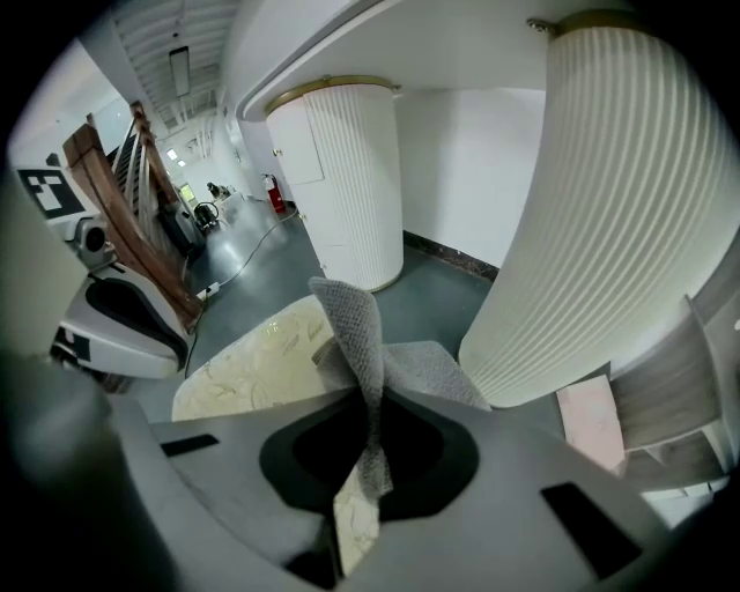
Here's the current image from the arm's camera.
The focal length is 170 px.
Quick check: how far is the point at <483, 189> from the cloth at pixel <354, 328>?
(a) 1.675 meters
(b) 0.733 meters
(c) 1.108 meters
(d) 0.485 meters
(b) 0.733 meters
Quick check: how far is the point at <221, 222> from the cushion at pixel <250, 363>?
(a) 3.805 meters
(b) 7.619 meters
(a) 3.805 meters
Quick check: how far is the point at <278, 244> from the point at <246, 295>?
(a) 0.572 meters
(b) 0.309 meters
(a) 0.572 meters
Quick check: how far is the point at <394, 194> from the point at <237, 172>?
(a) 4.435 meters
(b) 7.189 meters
(a) 4.435 meters
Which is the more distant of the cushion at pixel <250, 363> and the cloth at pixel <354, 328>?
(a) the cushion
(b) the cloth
(a) the cushion
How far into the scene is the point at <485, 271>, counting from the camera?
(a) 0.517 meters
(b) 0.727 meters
(b) 0.727 meters
